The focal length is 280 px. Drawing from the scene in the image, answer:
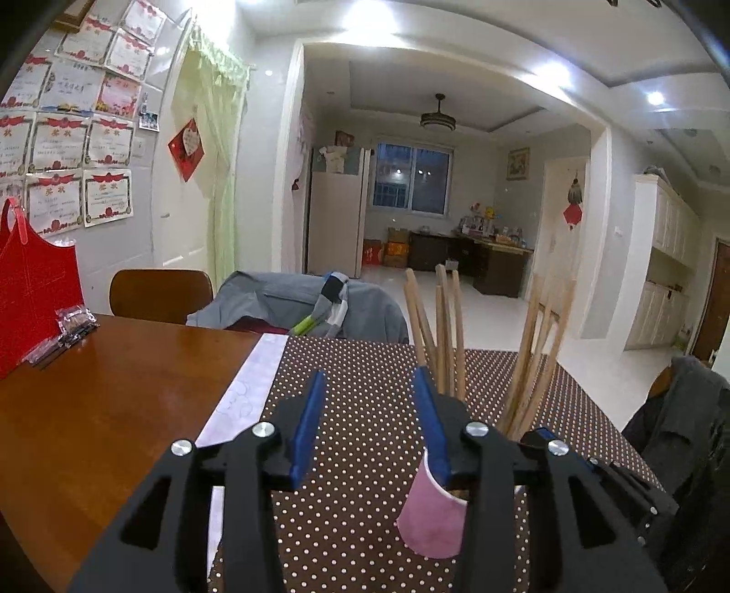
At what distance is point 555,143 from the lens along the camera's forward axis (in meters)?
2.499

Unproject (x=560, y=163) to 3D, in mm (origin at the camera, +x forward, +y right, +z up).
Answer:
(2518, 2375, 1730)

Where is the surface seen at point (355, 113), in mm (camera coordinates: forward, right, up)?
(3575, -182, 2929)

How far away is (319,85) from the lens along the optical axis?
2581mm

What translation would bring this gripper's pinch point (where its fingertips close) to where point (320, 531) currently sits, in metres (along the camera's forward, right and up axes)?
(0.055, -0.042, -0.165)

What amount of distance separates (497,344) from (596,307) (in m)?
1.323

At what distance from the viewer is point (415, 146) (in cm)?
383.0

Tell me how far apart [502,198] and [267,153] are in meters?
3.566

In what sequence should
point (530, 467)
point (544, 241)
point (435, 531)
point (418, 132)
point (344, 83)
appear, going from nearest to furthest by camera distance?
point (530, 467) < point (435, 531) < point (344, 83) < point (544, 241) < point (418, 132)

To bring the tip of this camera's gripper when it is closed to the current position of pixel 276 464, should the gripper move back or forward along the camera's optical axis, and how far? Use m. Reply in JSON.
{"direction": "back", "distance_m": 0.063}

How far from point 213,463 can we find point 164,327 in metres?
0.580

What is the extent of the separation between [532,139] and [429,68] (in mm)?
2139

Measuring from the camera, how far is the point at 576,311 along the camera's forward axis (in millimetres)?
2380

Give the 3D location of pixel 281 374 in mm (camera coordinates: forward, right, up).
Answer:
(410, -132, -107)

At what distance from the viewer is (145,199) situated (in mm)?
920

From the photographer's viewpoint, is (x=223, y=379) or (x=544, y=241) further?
(x=544, y=241)

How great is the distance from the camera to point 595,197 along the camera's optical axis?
6.527 ft

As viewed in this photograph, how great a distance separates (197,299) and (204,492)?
2.550 feet

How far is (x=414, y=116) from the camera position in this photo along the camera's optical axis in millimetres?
3554

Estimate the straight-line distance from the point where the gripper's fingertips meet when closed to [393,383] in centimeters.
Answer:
30.4

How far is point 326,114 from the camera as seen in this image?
3.485 m

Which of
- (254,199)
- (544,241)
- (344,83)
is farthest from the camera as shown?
(544,241)

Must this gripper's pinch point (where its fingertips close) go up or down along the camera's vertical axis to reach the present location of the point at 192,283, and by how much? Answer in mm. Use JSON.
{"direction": "up", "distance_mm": 96}

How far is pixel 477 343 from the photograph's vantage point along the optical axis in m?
2.185

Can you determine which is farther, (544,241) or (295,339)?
(544,241)

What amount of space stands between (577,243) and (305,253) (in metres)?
3.336

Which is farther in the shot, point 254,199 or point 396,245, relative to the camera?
point 396,245
